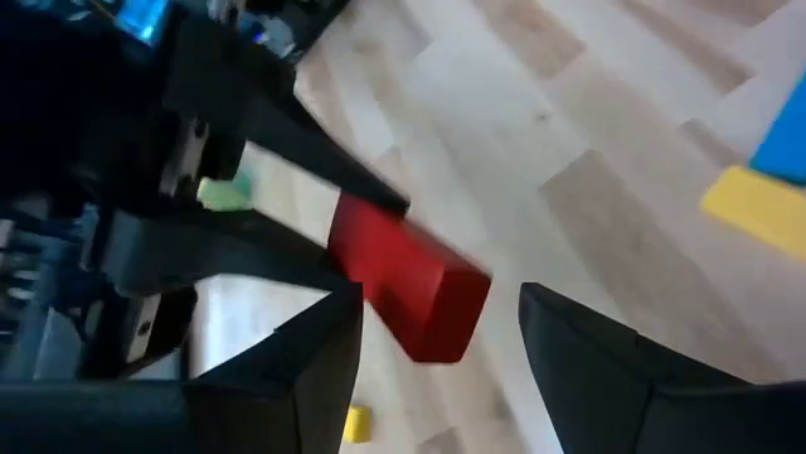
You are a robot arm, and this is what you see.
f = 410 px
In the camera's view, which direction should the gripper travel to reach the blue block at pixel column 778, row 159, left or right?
Right.
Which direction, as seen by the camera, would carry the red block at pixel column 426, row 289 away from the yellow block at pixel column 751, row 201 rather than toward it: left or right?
Left.
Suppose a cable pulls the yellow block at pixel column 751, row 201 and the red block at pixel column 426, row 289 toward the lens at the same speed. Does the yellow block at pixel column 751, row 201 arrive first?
No.
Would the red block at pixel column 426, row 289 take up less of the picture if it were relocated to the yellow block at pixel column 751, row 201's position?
Yes.
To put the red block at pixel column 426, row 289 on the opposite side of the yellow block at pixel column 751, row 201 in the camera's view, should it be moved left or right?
Right.
